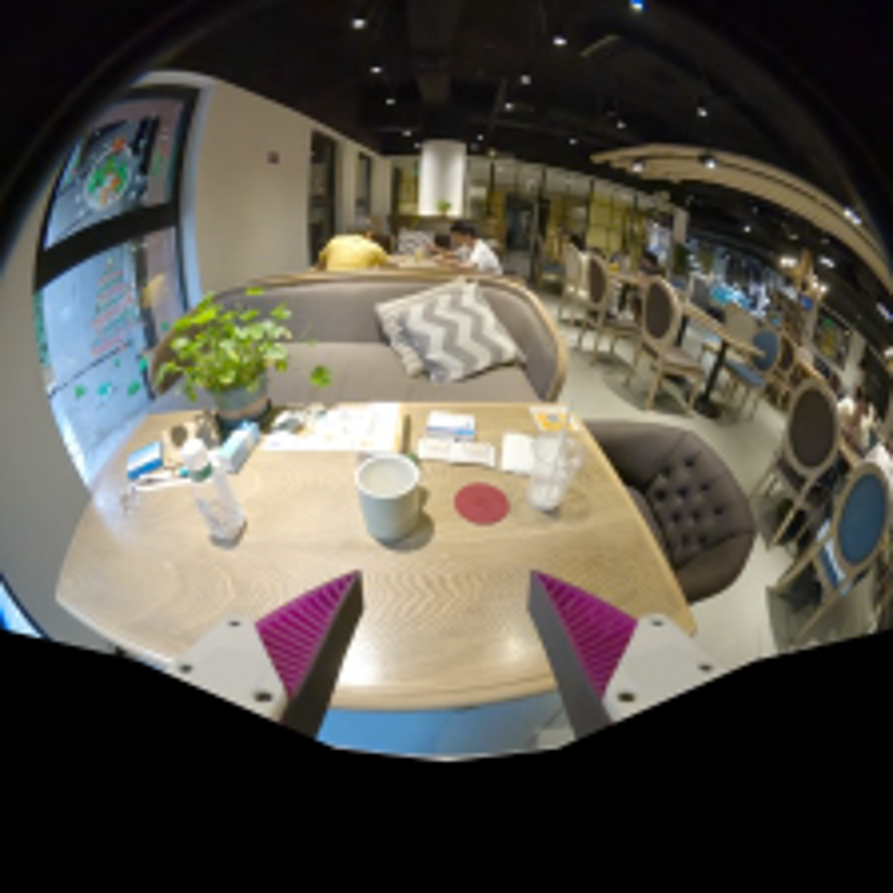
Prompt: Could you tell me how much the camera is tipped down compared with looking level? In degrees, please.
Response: 38

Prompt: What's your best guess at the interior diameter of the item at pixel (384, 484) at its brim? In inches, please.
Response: 3.1

